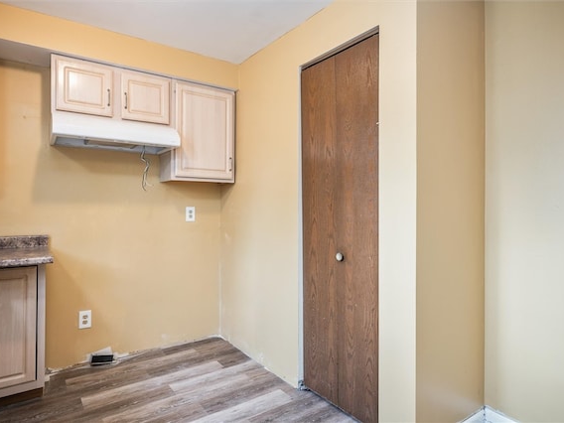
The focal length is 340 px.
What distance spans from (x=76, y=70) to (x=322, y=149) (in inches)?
63.5

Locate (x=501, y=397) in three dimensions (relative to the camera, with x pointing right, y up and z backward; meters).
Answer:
(1.12, -0.95, -1.79)

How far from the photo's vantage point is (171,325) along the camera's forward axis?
110 inches

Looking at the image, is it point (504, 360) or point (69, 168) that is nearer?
point (504, 360)

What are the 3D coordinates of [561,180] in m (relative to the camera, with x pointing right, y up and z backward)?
(1.26, 0.14, -1.59)

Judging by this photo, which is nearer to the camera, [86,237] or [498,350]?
[498,350]

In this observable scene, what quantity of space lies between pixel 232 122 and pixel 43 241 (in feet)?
5.25

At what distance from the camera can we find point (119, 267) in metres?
2.57

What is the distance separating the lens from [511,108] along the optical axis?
175 cm

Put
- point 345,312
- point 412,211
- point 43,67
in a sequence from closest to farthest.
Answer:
point 412,211, point 345,312, point 43,67

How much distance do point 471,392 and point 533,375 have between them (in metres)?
0.30

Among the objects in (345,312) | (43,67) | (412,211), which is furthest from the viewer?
(43,67)

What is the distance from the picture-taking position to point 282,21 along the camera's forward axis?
2147mm

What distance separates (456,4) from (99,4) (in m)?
1.93

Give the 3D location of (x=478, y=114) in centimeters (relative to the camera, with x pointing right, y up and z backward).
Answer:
(102, 51, -183)

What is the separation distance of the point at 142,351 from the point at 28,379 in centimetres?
82

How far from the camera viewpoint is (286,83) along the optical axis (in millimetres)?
2283

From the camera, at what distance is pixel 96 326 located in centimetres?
248

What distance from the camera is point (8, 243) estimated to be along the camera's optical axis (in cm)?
217

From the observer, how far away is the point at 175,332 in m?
2.81

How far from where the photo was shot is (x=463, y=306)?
1758 millimetres

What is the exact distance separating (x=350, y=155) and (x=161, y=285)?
6.02 feet

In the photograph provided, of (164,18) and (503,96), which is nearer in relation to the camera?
(503,96)
